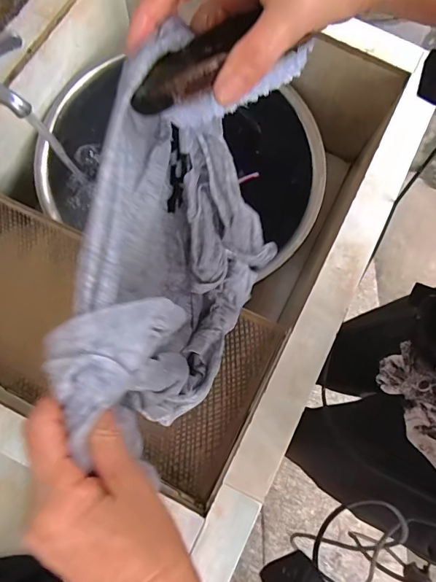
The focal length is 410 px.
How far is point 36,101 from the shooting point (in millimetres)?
584

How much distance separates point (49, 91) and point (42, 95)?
1.3cm

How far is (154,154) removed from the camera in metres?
0.285

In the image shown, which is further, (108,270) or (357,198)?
(357,198)

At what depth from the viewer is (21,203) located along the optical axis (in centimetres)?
55.5

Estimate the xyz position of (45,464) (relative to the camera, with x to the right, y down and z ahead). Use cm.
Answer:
(-8.9, 8.9, 21.1)

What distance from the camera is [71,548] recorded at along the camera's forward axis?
0.198 metres

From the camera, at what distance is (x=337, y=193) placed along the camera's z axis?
2.437 ft

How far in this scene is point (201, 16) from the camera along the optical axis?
0.266m

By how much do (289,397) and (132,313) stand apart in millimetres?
237

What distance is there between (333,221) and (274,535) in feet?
2.972

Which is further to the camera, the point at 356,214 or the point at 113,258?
the point at 356,214

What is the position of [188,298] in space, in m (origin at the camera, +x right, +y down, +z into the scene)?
(-0.031, 0.008, 0.426)

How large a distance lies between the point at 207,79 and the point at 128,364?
0.547 ft

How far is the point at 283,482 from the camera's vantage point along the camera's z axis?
1178mm

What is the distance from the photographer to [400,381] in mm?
363

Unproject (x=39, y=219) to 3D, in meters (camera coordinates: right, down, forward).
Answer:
(-0.237, -0.096, 0.546)

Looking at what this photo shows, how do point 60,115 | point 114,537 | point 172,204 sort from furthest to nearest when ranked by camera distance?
1. point 60,115
2. point 172,204
3. point 114,537

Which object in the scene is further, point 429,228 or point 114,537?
point 429,228

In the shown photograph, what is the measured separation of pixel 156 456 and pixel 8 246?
335 mm

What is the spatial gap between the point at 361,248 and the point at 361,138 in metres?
0.300

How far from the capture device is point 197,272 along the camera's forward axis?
1.246ft

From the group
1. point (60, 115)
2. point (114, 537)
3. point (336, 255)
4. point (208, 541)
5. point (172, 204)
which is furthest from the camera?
point (60, 115)
